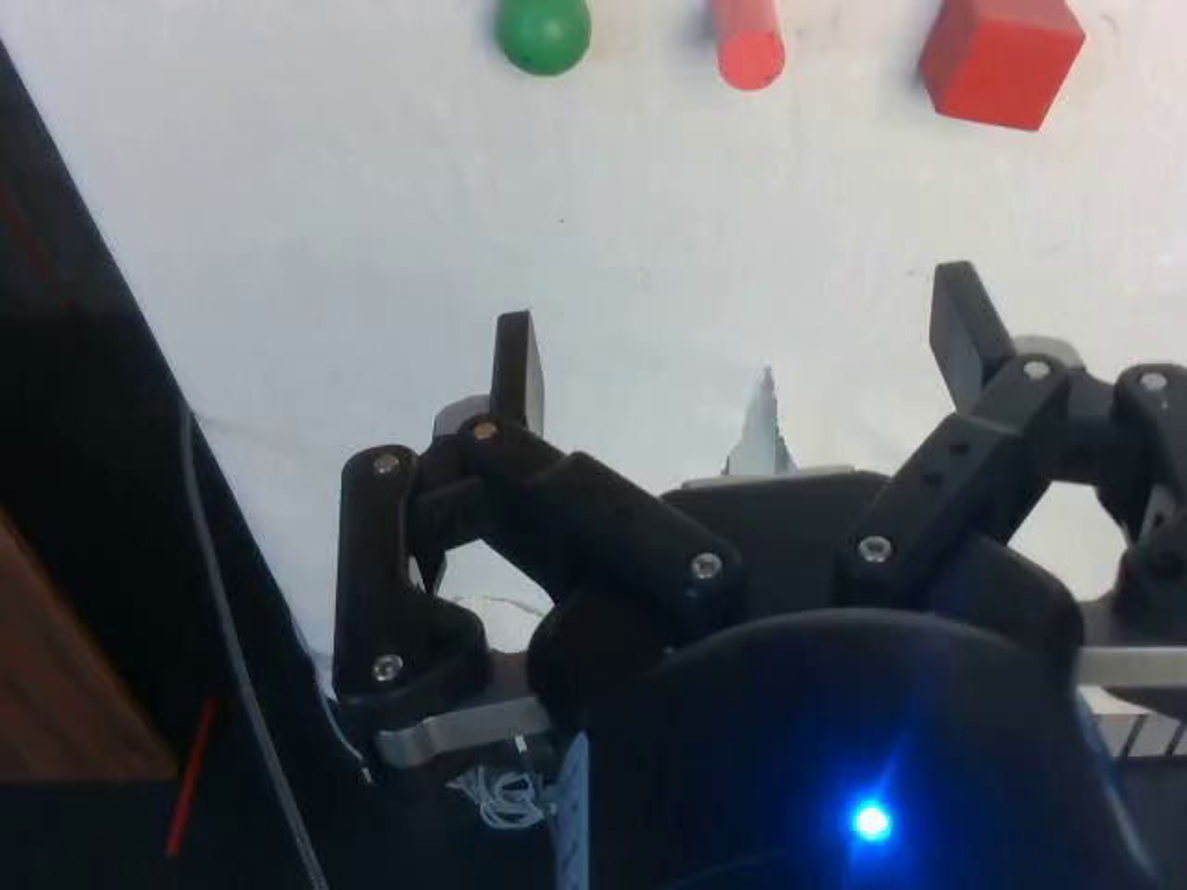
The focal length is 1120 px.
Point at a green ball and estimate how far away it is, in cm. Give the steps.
Position in the image: (542, 32)
Endpoints: (497, 38), (588, 38)
Apparent span = 588 - 497 = 91 px
Real span: about 4.1 cm
Distance = focal length * real span / apparent span = 1120 * 4.1 / 91 = 50.5 cm
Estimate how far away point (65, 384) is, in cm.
135.0
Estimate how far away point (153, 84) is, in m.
0.567
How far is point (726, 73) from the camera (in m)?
0.498
